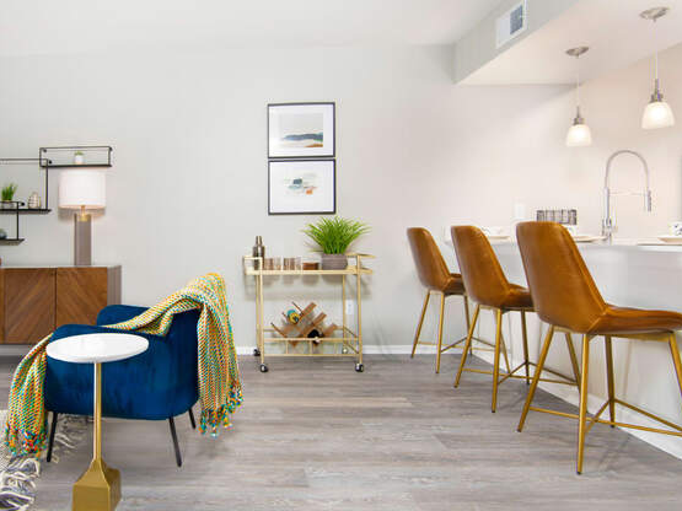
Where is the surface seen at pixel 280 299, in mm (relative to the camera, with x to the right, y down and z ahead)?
(-502, 362, 3845)

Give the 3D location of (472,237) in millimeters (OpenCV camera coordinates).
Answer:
(717, -98, 2583)

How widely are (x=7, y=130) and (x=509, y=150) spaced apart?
4.17 m

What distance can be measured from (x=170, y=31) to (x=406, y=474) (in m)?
3.38

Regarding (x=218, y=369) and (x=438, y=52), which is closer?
(x=218, y=369)

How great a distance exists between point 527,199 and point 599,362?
1.80m

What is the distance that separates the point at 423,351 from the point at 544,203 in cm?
160

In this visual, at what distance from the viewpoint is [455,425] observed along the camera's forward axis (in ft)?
7.65

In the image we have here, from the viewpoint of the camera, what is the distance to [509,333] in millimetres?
3408

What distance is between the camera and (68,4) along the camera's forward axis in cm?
299

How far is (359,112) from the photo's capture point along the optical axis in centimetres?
386

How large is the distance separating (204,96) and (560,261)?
3.07 meters

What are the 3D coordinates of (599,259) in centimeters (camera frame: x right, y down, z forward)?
(131, 2, 243)

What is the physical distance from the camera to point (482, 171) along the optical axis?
3.93 meters

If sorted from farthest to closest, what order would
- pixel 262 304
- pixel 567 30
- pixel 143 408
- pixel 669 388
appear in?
pixel 262 304 > pixel 567 30 > pixel 669 388 > pixel 143 408

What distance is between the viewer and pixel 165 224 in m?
3.80

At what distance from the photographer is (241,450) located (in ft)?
6.61

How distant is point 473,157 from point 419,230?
40.8 inches

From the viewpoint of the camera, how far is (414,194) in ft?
12.8

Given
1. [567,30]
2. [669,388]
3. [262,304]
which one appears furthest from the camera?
[262,304]

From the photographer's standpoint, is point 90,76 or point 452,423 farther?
point 90,76

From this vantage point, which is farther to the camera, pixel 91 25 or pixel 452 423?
pixel 91 25

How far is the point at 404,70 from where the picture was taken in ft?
12.7
